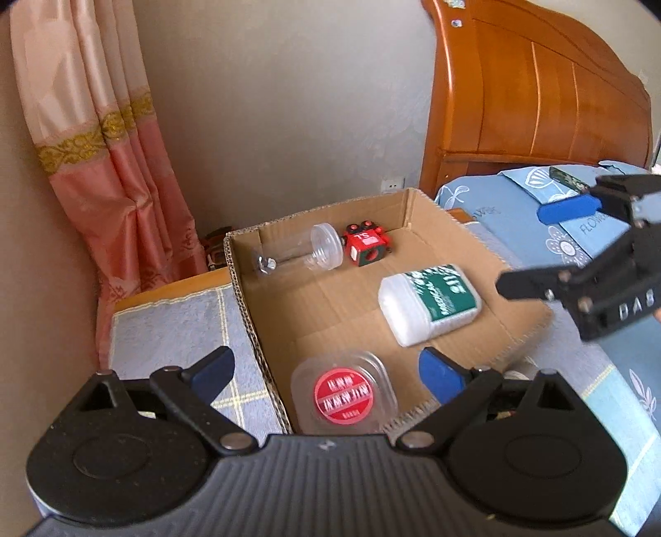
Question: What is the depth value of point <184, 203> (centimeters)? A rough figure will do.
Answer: 63 centimeters

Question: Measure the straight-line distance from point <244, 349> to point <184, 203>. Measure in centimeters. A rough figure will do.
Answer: 48 centimeters

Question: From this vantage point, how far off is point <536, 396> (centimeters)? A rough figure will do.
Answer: 7 centimeters

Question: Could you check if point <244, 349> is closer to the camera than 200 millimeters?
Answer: No

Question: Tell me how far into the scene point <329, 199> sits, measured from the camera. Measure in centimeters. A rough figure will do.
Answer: 95 centimeters

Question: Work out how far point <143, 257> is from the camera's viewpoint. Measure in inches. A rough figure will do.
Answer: 21 inches

